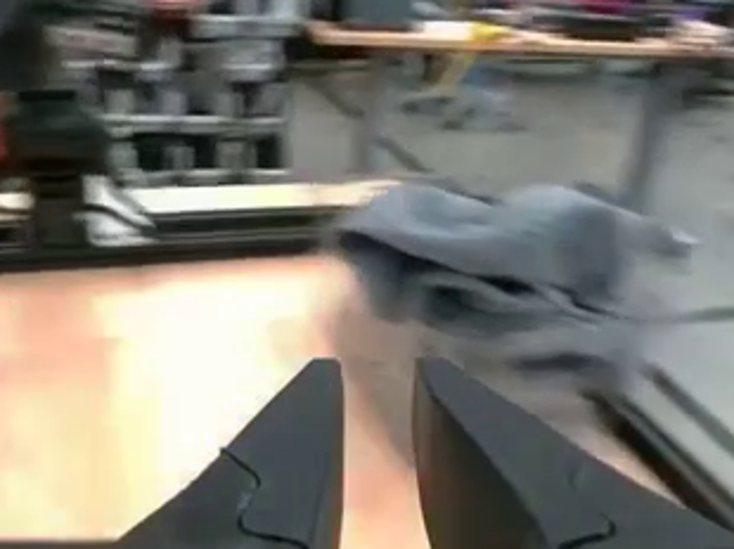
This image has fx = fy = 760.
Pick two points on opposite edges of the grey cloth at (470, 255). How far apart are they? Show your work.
Physical span ≈ 19.0 cm
Endpoints: (334, 236), (623, 278)
Apparent span = √((623 − 334)² + (278 − 236)²) = 292 px
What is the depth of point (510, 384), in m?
0.442
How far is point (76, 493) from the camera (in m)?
0.436
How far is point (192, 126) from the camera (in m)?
2.288
